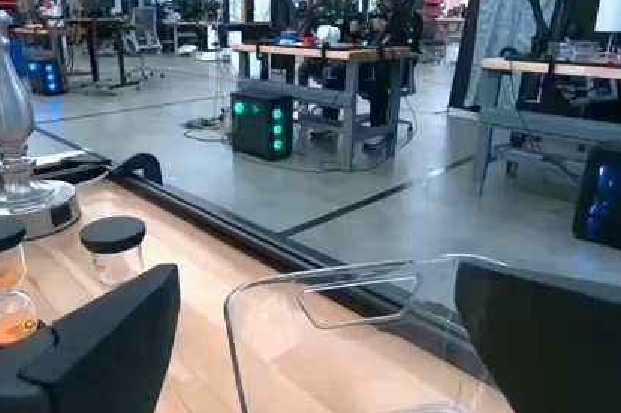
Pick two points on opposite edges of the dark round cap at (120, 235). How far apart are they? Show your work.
Real size ≈ 4.6 cm
Endpoints: (80, 235), (144, 235)
Apparent size = 144 − 80 = 64 px
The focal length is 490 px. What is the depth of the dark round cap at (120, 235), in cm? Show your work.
Depth = focal length × real size ÷ apparent size = 490 × 4.6 ÷ 64 = 35.2 cm
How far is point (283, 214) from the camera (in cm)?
279.5
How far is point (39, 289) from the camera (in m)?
0.461
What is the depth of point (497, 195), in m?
3.071
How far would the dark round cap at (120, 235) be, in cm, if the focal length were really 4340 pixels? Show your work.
Depth = focal length × real size ÷ apparent size = 4340 × 4.6 ÷ 64 = 311.9 cm
